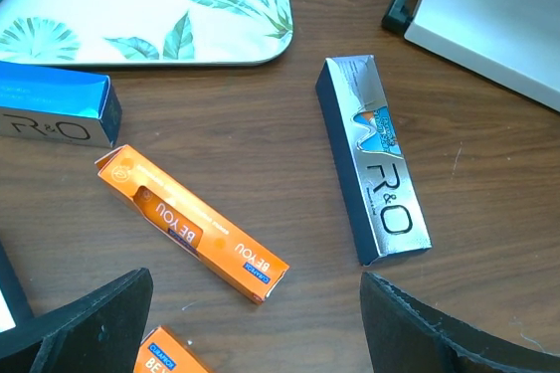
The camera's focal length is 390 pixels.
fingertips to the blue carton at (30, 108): 9.8 inches
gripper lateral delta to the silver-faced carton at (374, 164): right: 3.6 inches
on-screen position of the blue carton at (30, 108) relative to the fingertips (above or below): above
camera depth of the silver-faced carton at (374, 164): 12.7 inches
